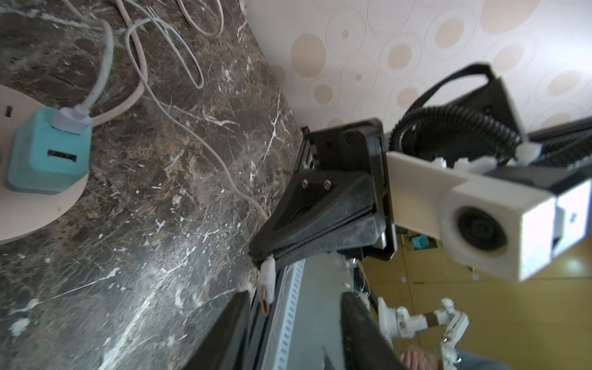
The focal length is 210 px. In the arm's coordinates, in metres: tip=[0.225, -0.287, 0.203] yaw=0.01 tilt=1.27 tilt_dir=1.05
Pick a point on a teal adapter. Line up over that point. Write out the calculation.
Teal adapter: at (50, 154)
Going straight down, the gripper lands at: (106, 303)
Gap right in the image: about -0.082 m
Gap up in the image: about 0.073 m
Image right, in the arm's axes = (cos(yaw), sin(yaw)) = (cos(0.01), sin(0.01)) = (1.000, 0.010)
Image up, in the arm's axes = (-sin(yaw), cos(yaw)) = (-0.010, 1.000)
Move = gap right * image right + gap up * image up = -0.082 * (1.000, 0.010) + 0.073 * (-0.010, 1.000) = (-0.083, 0.072) m
New position = tip + move = (0.225, -0.287) + (-0.083, 0.072) = (0.142, -0.215) m
Distance to move = sqrt((-0.083)^2 + 0.072^2) = 0.110 m
Already lined up (within 0.02 m)? 0.110 >= 0.02, so no
